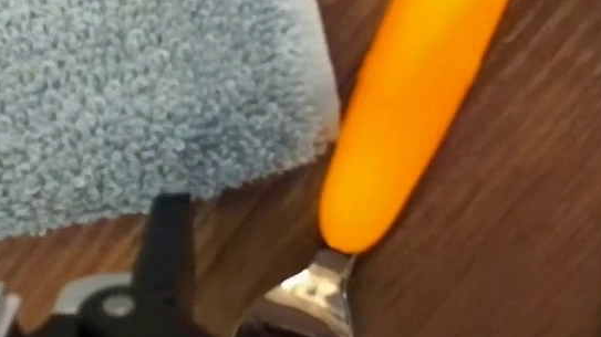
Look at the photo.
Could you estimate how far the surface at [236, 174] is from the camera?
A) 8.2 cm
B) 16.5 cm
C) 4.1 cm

B) 16.5 cm

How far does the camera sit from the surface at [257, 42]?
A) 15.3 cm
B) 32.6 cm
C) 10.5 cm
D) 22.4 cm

A) 15.3 cm

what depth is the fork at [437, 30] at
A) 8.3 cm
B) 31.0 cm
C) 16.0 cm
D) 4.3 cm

C) 16.0 cm

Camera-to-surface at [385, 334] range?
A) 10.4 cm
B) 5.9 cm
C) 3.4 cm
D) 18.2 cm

D) 18.2 cm

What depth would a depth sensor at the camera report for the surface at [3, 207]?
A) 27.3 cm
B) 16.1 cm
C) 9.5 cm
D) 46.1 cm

B) 16.1 cm

